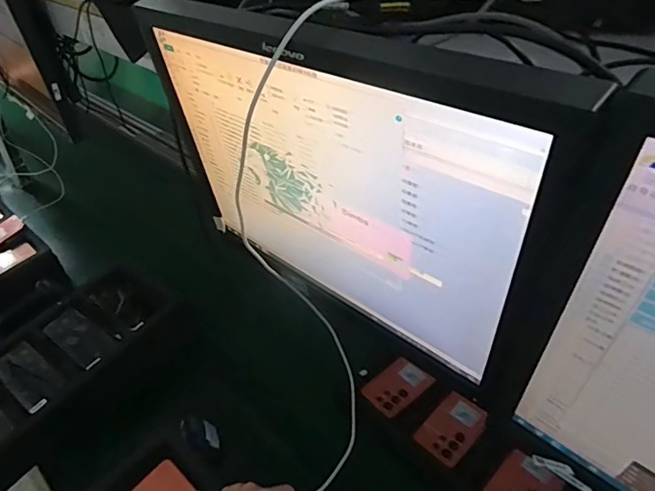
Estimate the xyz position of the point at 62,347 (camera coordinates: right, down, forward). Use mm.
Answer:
(-507, 195, 827)

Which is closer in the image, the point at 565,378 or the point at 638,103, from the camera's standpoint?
the point at 638,103

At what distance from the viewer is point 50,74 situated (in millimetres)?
743

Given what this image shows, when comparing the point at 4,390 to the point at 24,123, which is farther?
the point at 24,123

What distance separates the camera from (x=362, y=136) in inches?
12.73

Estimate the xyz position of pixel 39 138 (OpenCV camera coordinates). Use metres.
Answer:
(-0.950, -0.354, 1.401)

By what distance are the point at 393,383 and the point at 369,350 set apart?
73 mm

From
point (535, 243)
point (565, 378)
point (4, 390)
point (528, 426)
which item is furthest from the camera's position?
point (4, 390)

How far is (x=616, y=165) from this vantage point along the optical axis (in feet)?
0.780

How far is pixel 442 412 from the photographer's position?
0.858 metres

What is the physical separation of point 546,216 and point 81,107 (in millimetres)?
805

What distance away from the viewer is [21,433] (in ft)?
2.332

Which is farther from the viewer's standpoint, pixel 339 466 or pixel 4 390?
pixel 4 390

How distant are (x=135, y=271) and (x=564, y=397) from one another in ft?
2.564

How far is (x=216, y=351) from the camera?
0.937 metres

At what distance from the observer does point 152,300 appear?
89.6cm

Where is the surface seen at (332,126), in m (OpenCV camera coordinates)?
(0.001, -0.084, 0.334)

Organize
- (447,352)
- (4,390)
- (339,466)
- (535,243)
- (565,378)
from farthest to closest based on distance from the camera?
(4,390)
(339,466)
(447,352)
(565,378)
(535,243)

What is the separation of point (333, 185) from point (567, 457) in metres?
0.272

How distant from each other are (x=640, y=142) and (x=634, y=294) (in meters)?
0.087

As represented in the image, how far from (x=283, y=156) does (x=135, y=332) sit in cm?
62.6

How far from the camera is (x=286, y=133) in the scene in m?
0.376

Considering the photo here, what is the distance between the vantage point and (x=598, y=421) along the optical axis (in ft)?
1.149
